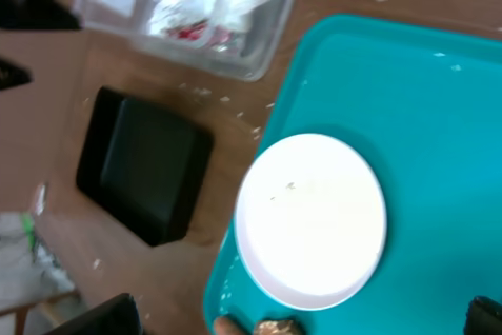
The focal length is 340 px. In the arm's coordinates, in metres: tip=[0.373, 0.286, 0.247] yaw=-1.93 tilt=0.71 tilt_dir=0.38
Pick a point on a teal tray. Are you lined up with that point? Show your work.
Teal tray: at (478, 119)
Where the gripper would land, going straight down: (439, 244)
Offset right in the picture ~ 0.036 m
Offset up in the picture ~ 0.112 m
Picture right, in the arm's axes = (cos(yaw), sin(yaw)) = (cos(-1.93), sin(-1.93)) = (-0.352, -0.936)
Picture up, in the arm's axes = (-sin(yaw), cos(yaw)) = (0.936, -0.352)
Move = offset right * picture right + offset up * picture up = 0.036 * (-0.352, -0.936) + 0.112 * (0.936, -0.352) = (0.092, -0.073) m
Target = tip + move = (0.373, 0.286) + (0.092, -0.073) = (0.465, 0.213) m
Length of the move = sqrt(0.092**2 + (-0.073)**2) = 0.117 m
Lined up (within 0.02 m)? 0.117 >= 0.02, so no
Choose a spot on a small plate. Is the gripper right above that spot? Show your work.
Small plate: at (309, 203)
Where the gripper would land, going straight down: (439, 244)
Offset right in the picture ~ -0.133 m
Offset up in the picture ~ 0.038 m
Picture right, in the arm's axes = (cos(yaw), sin(yaw)) = (cos(-1.93), sin(-1.93)) = (-0.352, -0.936)
Picture up, in the arm's axes = (-sin(yaw), cos(yaw)) = (0.936, -0.352)
Move = offset right * picture right + offset up * picture up = -0.133 * (-0.352, -0.936) + 0.038 * (0.936, -0.352) = (0.082, 0.111) m
Target = tip + move = (0.373, 0.286) + (0.082, 0.111) = (0.455, 0.397) m
Length of the move = sqrt(0.082**2 + 0.111**2) = 0.138 m
Lined up (within 0.02 m)? 0.138 >= 0.02, so no
